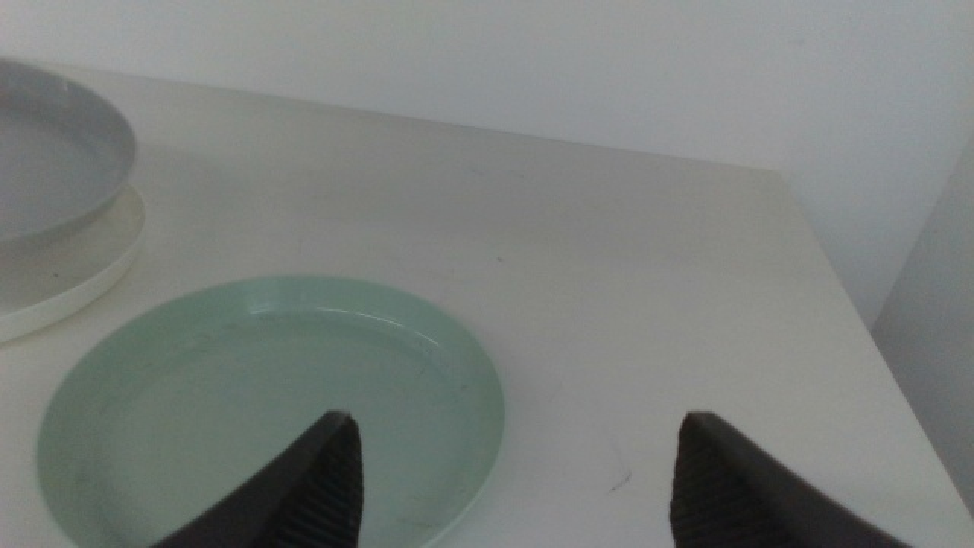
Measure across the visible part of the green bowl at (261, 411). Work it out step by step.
Actual span ~ 19.3 cm
Edges: (46, 411), (504, 411)
Apparent span = 504 - 46 = 458 px
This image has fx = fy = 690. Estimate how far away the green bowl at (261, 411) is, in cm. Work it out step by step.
Distance from the camera = focal length * actual span / apparent span = 690 * 19.3 / 458 = 29.1 cm
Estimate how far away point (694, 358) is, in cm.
38.9
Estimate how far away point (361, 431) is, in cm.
31.1
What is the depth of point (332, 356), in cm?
34.9
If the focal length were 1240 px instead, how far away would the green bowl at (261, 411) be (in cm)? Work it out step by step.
Distance from the camera = focal length * actual span / apparent span = 1240 * 19.3 / 458 = 52.3 cm
